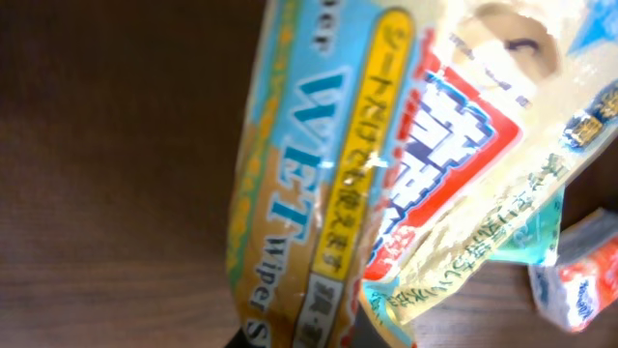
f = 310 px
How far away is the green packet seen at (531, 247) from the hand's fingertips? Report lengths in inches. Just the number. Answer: 6.2
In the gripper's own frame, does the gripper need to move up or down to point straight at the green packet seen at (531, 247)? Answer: down
